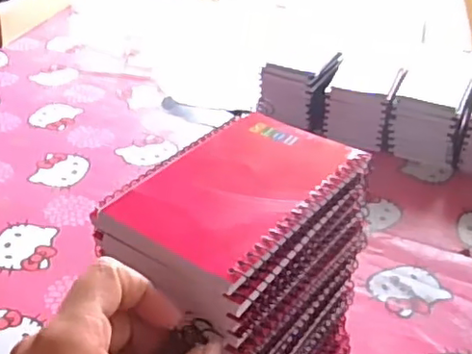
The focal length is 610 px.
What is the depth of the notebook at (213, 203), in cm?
32.3
